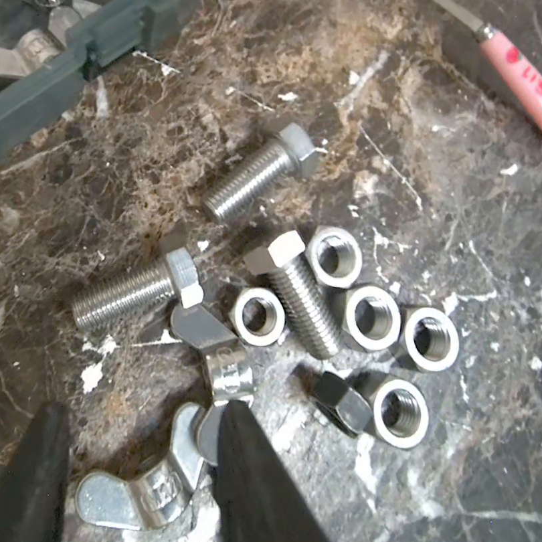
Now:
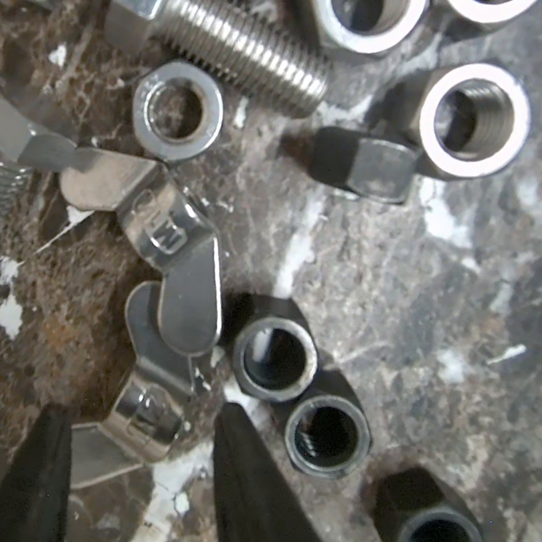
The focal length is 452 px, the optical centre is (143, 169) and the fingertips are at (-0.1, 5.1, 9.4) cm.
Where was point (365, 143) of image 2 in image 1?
[350, 391]
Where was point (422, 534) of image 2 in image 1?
out of view
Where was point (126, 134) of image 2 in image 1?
[217, 309]
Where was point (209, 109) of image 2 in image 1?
[272, 325]
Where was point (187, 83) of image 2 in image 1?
[268, 304]
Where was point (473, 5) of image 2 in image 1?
[415, 353]
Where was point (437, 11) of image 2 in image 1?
[398, 346]
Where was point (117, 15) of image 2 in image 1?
[262, 254]
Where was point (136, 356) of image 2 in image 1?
[171, 449]
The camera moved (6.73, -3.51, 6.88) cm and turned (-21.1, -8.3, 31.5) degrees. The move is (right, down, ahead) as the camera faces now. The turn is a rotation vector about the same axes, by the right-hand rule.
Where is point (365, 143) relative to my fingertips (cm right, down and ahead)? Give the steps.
In image 1: (350, 391)
Lens distortion: small
Corrected for the turn = (350, 391) rotated by (21.1, 8.3, -31.5) degrees = (464, 70)
Disparity in x = 464 - 365 = 99 px
Pixels from centre = 464 - 143 = 321 px
Depth = (focal length * move right - pixels from centre * move ahead) / disparity = (452 * 6.73 - 321 * 6.88) / 99 = (3041.96 - 2208.48) / 99 = 833.48 / 99 = 8.4 cm
Right of the camera = (x - centre x) * depth / focal length = (365 - 143) * 8.4 / 452 = 4.1 cm
Down from the camera = (y - centre y) * depth / focal length = (143 - 169) * 8.4 / 452 = -0.5 cm
From the fingertips = (right, down, depth) - fingertips = (4.1, -0.5, 8.4) - (-0.1, 5.1, 9.4) = (4.2, -5.6, -1.0) cm
Would the fingertips close on that exact spot? no
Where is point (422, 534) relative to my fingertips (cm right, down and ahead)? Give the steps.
In image 1: out of view, so can't triangulate
Depth by eye ~ 11.4 cm
Right of the camera ~ 7.1 cm
Down from the camera ~ 8.7 cm
From the fingertips = (right, down, depth) - fingertips = (7.1, 8.7, 11.4) - (-0.1, 5.1, 9.4) = (7.2, 3.6, 2.0) cm
Would the fingertips close on that exact spot? no
